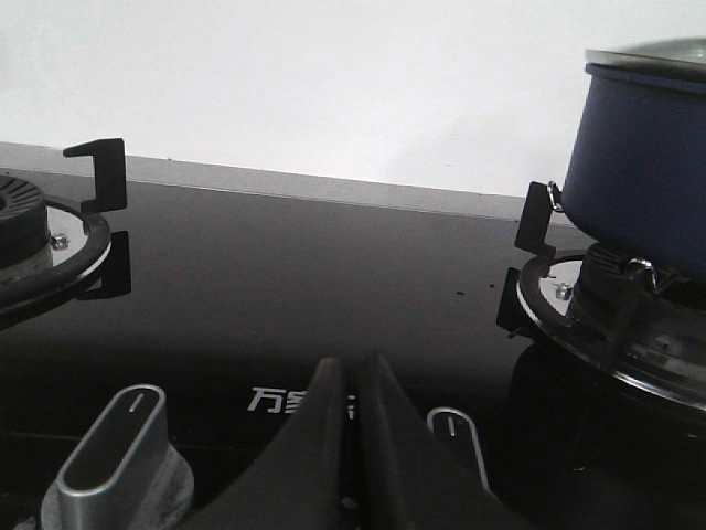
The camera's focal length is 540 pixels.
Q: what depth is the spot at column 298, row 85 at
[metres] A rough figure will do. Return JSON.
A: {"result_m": 0.53}
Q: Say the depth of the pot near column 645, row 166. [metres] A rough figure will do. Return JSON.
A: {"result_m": 0.26}
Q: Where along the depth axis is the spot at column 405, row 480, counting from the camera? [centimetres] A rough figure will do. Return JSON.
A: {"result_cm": 7}
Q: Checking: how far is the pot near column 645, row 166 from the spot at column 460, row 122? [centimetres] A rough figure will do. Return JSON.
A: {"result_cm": 31}
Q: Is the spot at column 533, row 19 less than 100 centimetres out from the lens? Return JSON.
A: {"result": true}
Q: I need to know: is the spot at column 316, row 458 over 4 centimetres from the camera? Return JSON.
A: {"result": true}
